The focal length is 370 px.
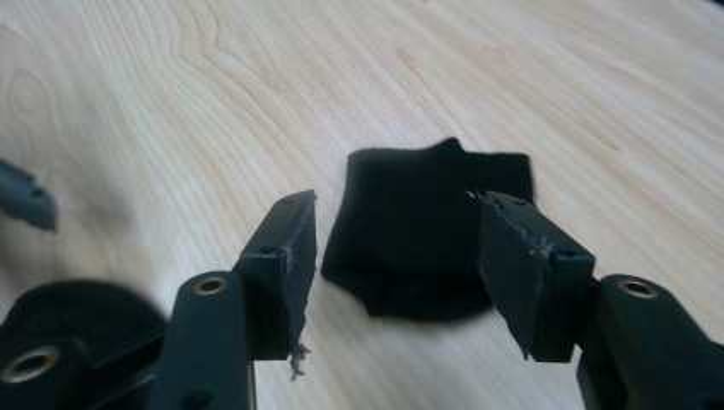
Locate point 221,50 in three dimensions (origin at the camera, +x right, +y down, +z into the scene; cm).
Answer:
(-9.8, -10.7, 25.7)

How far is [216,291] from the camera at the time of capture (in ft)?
0.225

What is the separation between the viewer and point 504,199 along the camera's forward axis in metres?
0.097

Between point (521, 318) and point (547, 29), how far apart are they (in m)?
0.271

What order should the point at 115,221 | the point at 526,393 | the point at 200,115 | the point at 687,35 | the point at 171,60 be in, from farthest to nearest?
the point at 687,35 > the point at 171,60 > the point at 200,115 > the point at 115,221 > the point at 526,393

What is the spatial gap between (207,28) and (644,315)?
0.301 meters

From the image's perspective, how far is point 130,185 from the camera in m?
0.200

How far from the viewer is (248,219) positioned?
191 mm

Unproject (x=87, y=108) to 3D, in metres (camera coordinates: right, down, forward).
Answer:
(-0.169, -0.059, 0.228)

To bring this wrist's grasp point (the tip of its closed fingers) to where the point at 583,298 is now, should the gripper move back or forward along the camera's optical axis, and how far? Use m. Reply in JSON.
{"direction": "back", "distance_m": 0.040}

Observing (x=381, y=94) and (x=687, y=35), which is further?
(x=687, y=35)

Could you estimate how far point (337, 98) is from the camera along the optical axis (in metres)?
0.236

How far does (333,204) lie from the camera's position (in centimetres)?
19.7

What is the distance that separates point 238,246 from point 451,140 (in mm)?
127

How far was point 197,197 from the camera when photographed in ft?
0.647

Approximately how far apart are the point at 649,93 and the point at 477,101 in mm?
118

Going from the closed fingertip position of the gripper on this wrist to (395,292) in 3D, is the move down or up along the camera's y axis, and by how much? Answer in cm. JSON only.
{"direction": "down", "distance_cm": 3.1}

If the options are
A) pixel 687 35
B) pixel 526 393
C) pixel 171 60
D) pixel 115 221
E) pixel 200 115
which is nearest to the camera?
pixel 526 393

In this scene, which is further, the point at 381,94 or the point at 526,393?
the point at 381,94

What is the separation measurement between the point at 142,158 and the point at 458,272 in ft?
0.598

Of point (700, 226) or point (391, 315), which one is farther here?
point (700, 226)

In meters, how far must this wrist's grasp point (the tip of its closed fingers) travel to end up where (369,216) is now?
0.059

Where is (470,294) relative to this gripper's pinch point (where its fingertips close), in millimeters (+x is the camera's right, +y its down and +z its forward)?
(39, 33, 50)

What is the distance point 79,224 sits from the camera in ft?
0.616

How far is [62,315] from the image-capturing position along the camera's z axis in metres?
0.152

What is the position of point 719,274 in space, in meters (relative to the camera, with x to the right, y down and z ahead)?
(0.176, 0.034, 0.181)

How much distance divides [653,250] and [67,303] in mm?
275
